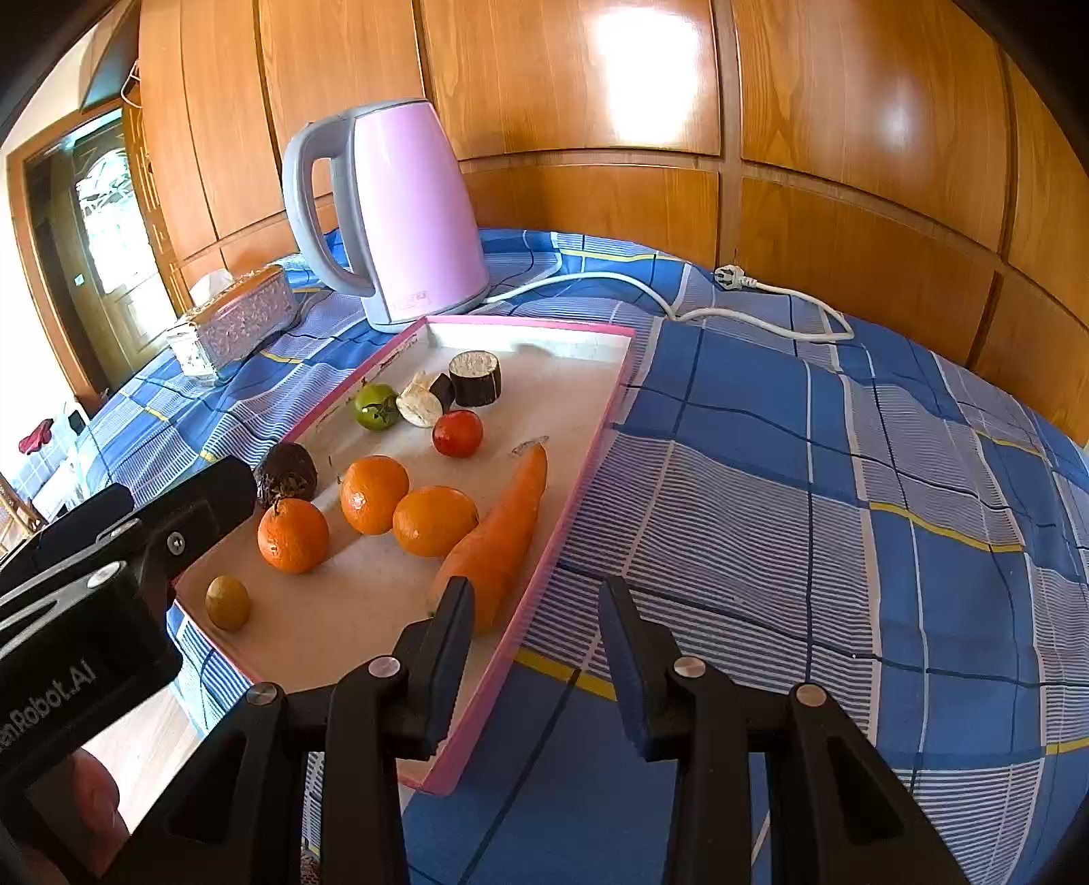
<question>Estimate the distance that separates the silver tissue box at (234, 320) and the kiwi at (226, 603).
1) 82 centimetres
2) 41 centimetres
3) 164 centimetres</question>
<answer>2</answer>
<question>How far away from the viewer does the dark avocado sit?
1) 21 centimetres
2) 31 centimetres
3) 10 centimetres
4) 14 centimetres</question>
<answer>1</answer>
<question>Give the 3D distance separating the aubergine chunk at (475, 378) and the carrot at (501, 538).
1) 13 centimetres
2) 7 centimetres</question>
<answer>1</answer>
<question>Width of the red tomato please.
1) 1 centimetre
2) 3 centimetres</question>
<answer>2</answer>
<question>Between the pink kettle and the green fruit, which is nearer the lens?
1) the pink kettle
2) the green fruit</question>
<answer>2</answer>
